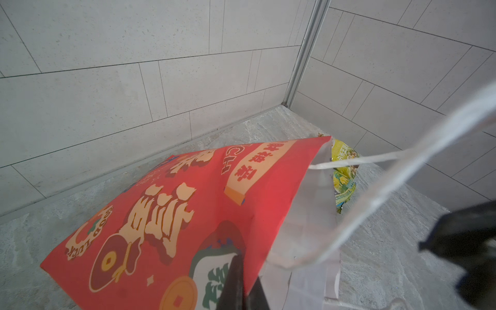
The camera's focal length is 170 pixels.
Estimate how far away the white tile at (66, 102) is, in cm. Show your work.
True span ≈ 12.2 cm
Opposite edges: (59, 72), (76, 143)
Span in the image = √((76 − 59)² + (143 − 72)²) = 73 px
Distance from the camera = focal length × true span ÷ span in the image = 170 × 12.2 ÷ 73 = 28.4 cm
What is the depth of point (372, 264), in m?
0.35
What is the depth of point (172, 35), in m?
0.35
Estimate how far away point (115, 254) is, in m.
0.14
